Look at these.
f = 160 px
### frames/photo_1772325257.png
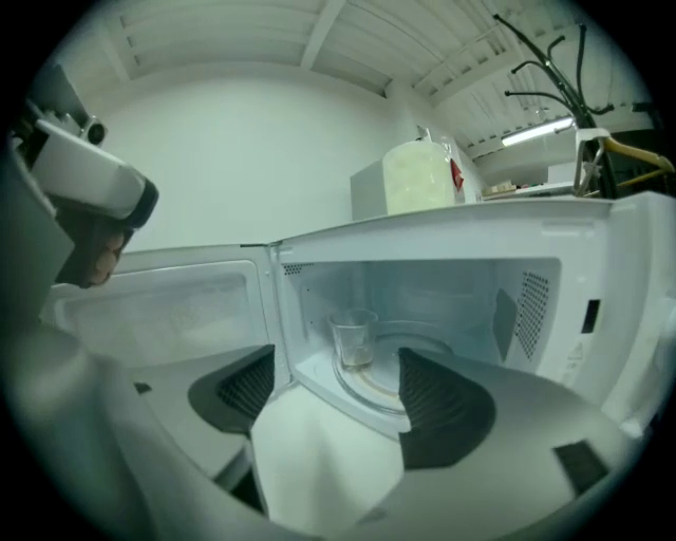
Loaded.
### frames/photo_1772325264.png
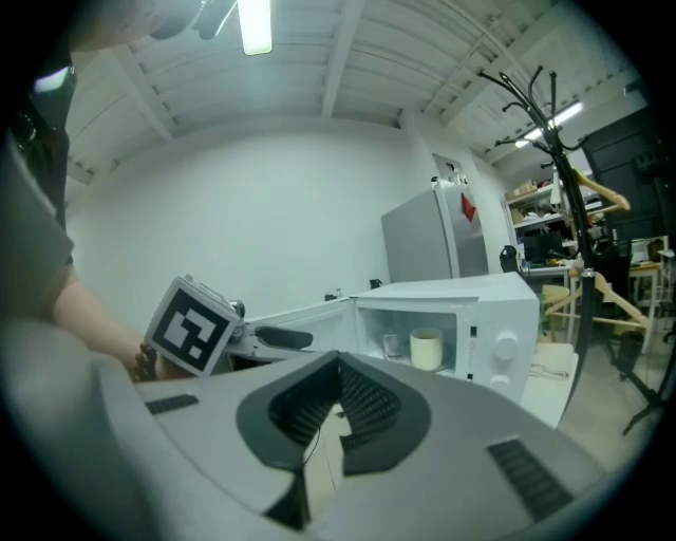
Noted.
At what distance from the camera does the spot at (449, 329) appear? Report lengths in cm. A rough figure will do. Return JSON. {"answer_cm": 46}
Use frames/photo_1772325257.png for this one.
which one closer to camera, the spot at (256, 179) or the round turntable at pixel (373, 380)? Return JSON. {"answer": "round turntable at pixel (373, 380)"}
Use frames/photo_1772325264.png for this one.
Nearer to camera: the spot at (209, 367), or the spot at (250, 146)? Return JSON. {"answer": "spot at (209, 367)"}
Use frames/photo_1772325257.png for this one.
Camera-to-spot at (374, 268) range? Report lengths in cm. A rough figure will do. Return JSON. {"answer_cm": 43}
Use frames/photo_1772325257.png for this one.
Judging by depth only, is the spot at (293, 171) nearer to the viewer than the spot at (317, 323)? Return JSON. {"answer": false}
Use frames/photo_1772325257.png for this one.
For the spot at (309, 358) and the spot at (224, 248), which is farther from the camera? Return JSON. {"answer": "spot at (309, 358)"}
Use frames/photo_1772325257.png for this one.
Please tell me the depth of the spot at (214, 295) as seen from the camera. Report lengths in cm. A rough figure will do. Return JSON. {"answer_cm": 17}
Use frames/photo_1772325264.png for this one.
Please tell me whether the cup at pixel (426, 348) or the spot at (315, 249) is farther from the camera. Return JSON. {"answer": "spot at (315, 249)"}
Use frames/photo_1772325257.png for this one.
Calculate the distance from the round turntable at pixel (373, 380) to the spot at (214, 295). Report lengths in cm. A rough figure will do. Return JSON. {"answer_cm": 25}
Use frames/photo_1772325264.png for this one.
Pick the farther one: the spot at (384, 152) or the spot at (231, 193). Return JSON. {"answer": "spot at (384, 152)"}
